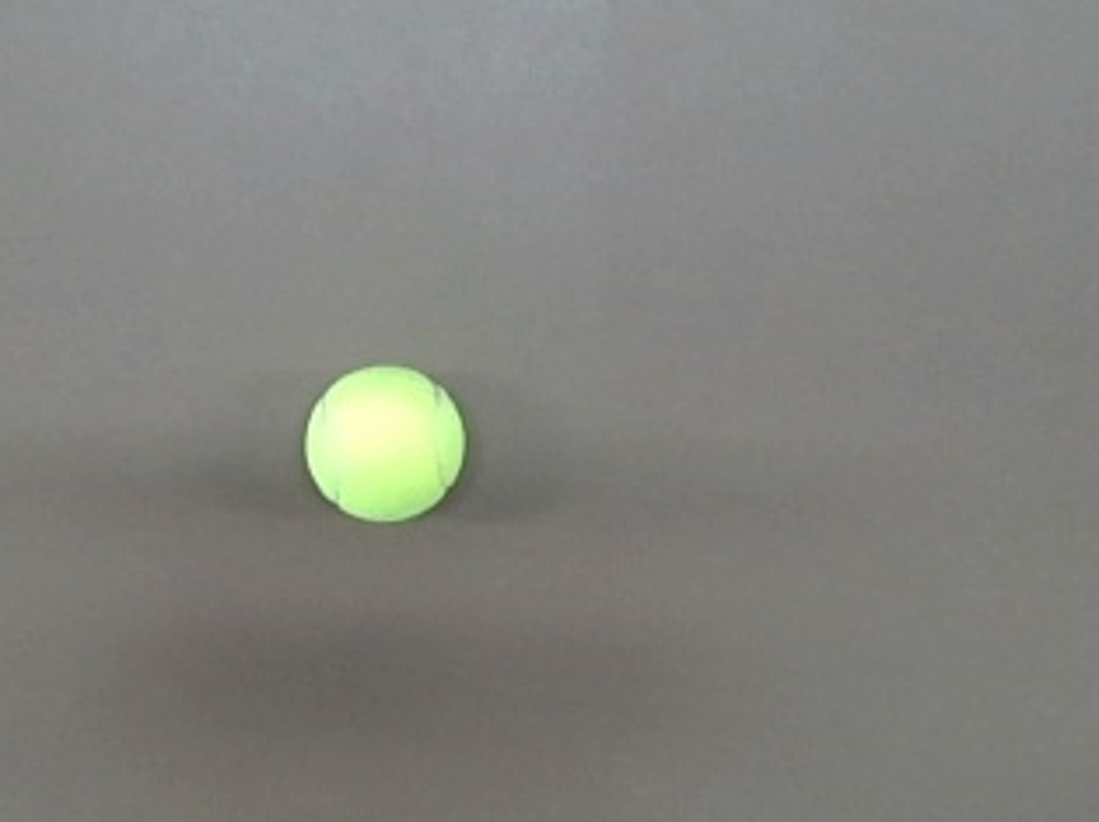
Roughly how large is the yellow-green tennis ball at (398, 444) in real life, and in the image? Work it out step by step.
Physical size ~ 6.4 cm
Edge pixels: (306, 444), (463, 444)
Size in the image = 463 - 306 = 157 px
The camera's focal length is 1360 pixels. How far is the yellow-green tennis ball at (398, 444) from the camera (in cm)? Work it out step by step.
Distance = focal length * physical size / size in the image = 1360 * 6.4 / 157 = 55.4 cm
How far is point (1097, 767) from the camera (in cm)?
60.7
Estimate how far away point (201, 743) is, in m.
0.622
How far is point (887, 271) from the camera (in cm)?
57.1
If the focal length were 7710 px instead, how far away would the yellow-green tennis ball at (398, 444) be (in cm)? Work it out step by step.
Distance = focal length * physical size / size in the image = 7710 * 6.4 / 157 = 314.3 cm
